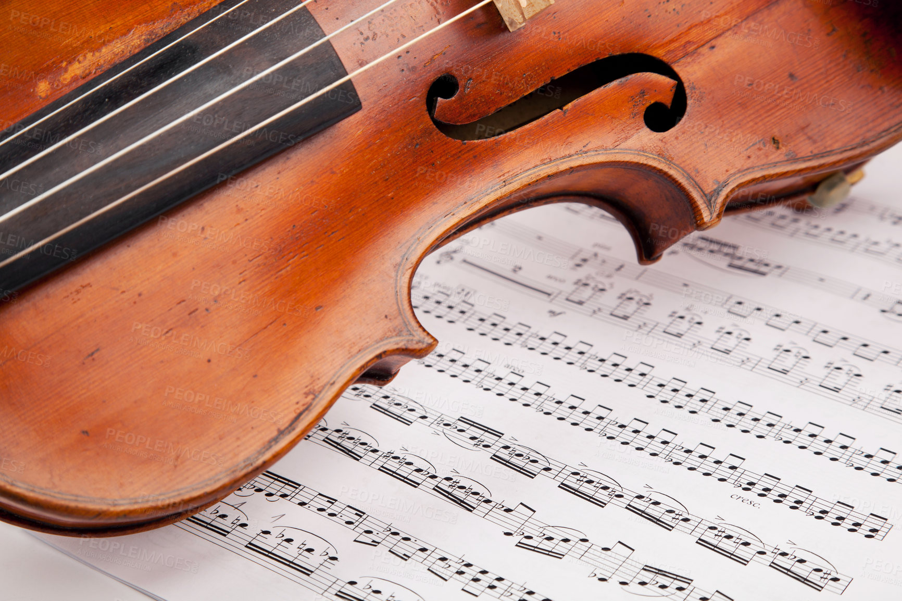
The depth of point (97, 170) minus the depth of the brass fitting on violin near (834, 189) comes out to -9.3 centimeters.
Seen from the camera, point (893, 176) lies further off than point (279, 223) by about 13.0 centimeters.
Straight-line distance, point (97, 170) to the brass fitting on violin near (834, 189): 21.8 centimeters.
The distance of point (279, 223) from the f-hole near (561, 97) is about 8.7 centimeters.
